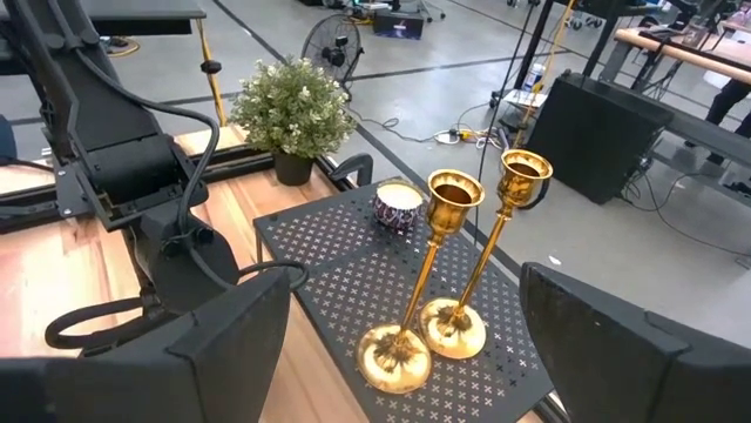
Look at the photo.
(1) Which direction on screen, down or up, brings the shiny brass candlestick @ (392,350) to the black cross-perforated rack @ (364,257)?
Solution: Up.
(2) Relative to the gripper, is the black cross-perforated rack @ (364,257) positioned on the left or the right in this image?
Solution: Left.
